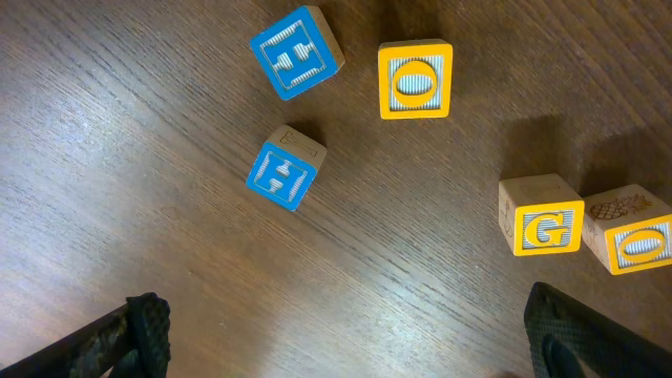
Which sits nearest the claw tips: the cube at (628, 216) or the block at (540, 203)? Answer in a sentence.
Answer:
Considering the cube at (628, 216) and the block at (540, 203), the one nearest the gripper tips turns out to be the block.
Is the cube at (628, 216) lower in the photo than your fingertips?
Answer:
No.
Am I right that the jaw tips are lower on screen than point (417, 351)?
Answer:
No.
